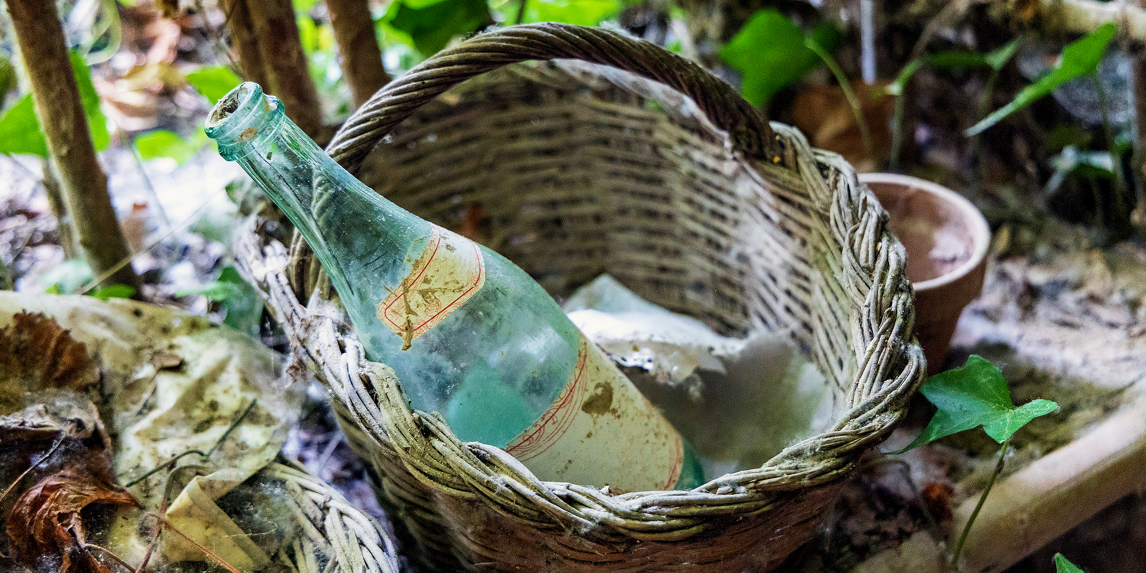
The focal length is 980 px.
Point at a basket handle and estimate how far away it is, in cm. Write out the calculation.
Location: (547, 46)
Endpoints: (341, 129), (743, 98)
Size in pixels = sqrt((743 - 341)^2 + (129 - 98)^2) = 403 px
Actual size ≈ 20.3 cm
Distance from the camera = focal length * actual size / size in pixels = 980 * 20.3 / 403 = 49.4 cm
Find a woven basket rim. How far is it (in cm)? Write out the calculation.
Location: (586, 502)
Endpoints: (293, 353), (918, 353)
Size in pixels = 918 - 293 = 625 px
Actual size ≈ 26.4 cm
Distance from the camera = focal length * actual size / size in pixels = 980 * 26.4 / 625 = 41.4 cm
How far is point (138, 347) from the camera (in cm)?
54.4
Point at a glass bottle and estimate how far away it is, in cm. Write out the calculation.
Location: (457, 320)
Endpoints: (213, 110), (688, 488)
Size in pixels = sqrt((688 - 213)^2 + (488 - 110)^2) = 607 px
Actual size ≈ 28.4 cm
Distance from the camera = focal length * actual size / size in pixels = 980 * 28.4 / 607 = 45.9 cm
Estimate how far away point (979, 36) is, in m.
0.800
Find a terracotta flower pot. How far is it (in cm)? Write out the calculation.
Location: (935, 253)
Endpoints: (917, 178), (942, 366)
Size in pixels = sqrt((942 - 917)^2 + (366 - 178)^2) = 190 px
Actual size ≈ 12.3 cm
Distance from the camera = focal length * actual size / size in pixels = 980 * 12.3 / 190 = 63.4 cm
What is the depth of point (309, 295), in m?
0.490
